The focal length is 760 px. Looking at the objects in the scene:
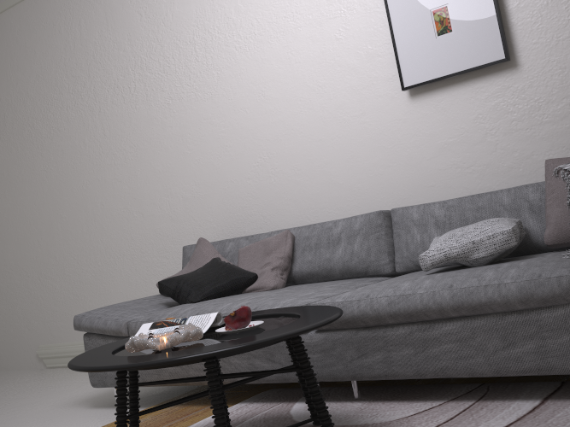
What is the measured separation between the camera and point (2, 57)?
6.10 m

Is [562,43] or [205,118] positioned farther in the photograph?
[205,118]

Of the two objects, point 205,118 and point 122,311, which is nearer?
point 122,311

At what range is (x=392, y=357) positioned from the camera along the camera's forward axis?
2.92 meters

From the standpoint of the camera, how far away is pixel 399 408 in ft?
9.40

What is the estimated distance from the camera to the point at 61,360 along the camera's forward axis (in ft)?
19.5

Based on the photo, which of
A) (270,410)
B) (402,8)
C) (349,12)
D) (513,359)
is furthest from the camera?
(349,12)

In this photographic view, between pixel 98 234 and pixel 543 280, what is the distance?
3759 millimetres

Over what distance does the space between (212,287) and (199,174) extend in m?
1.26

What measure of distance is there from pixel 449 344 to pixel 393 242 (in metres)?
1.09

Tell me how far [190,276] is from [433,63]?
168 cm

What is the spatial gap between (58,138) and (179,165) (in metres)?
1.28

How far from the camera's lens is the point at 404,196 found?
13.5ft

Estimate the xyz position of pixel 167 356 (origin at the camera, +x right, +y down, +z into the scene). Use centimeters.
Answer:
(-34, 41, 220)

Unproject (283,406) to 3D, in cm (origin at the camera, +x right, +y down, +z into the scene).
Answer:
(-1, 81, 323)

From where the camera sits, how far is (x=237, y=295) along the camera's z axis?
3.85 meters

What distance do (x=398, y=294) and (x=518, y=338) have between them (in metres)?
0.47

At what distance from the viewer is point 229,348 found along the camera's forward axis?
2.16 meters

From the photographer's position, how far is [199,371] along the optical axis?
3518 mm

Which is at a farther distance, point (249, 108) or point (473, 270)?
point (249, 108)

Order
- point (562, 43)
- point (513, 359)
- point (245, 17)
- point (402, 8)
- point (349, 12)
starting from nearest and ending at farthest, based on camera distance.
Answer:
point (513, 359), point (562, 43), point (402, 8), point (349, 12), point (245, 17)

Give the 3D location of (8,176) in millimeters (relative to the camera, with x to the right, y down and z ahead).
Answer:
(-2297, -308, 6185)

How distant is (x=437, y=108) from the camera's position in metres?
3.95
